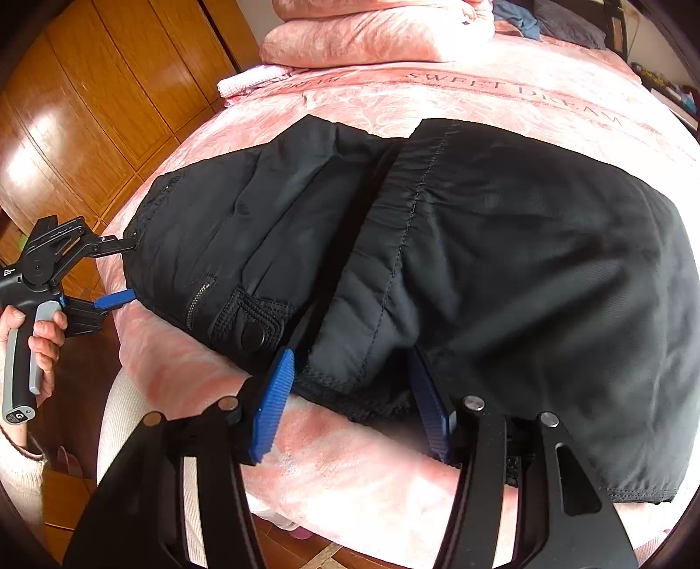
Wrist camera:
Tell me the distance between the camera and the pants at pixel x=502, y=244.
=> about 117 mm
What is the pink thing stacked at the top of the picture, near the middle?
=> Folded pink bedding
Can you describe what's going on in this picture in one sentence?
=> A black garment lies on a bed with a pink cover while a blue-tipped gripper reaches in from the bottom and a hand holds a second gripper at the left.
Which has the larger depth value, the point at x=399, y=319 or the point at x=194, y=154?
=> the point at x=194, y=154
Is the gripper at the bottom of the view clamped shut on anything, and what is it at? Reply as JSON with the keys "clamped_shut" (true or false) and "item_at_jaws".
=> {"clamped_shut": false, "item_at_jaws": "black garment"}
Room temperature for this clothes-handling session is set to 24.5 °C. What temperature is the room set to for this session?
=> The room is set to 24.5 °C.
